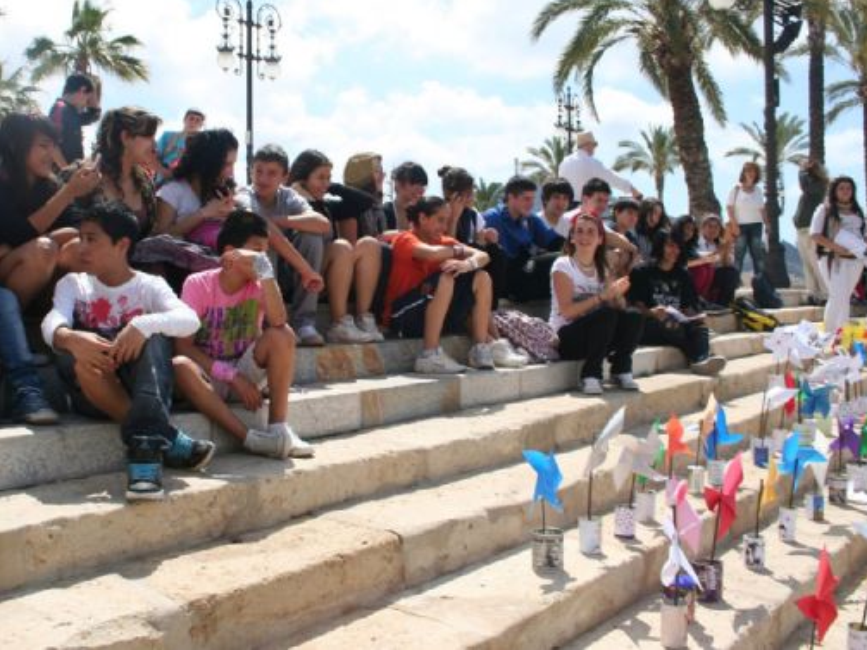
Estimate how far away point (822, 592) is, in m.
3.426
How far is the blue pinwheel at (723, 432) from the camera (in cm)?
509.0
